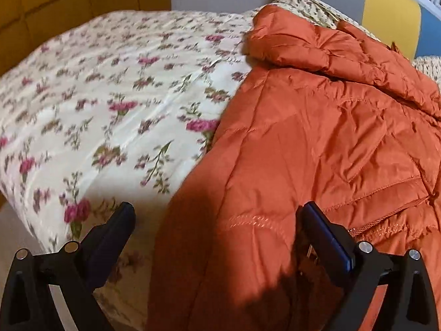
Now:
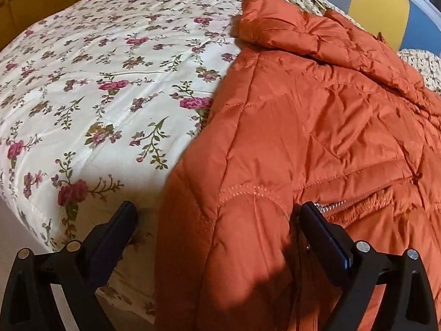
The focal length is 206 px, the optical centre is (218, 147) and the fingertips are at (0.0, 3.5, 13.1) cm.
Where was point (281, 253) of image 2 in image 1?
[277, 281]
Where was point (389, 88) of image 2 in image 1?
[404, 101]
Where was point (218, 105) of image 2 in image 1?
[222, 129]
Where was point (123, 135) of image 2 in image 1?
[129, 158]
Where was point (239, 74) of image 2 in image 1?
[245, 96]
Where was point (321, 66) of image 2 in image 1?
[333, 83]
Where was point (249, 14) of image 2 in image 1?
[259, 31]
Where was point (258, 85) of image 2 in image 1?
[265, 107]
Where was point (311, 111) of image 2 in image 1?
[321, 132]
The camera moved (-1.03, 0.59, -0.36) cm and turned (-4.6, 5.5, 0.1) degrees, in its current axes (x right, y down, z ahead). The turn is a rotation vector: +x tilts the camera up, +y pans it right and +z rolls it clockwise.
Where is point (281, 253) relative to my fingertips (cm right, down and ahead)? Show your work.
Same point in image 1: (277, 281)
Lens distortion: too large to triangulate
Depth: about 8.6 cm
Right of the camera: about 3.0 cm
Down from the camera: about 5.0 cm
From the fingertips = (right, down, depth) - fingertips = (3.0, 5.0, 8.6) - (0.0, 3.5, 13.1) = (3.0, 1.5, -4.5) cm
Between the fingers? maybe
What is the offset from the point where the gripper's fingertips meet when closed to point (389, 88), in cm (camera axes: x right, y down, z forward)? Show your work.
Same point in image 1: (404, 101)
Lens distortion: too large to triangulate
Depth: about 19.4 cm
Right of the camera: about 22.7 cm
Down from the camera: about -7.9 cm
From the fingertips = (right, down, depth) - fingertips = (22.7, -7.9, 19.4) - (0.0, 3.5, 13.1) = (22.7, -11.4, 6.3) cm
Between the fingers? no
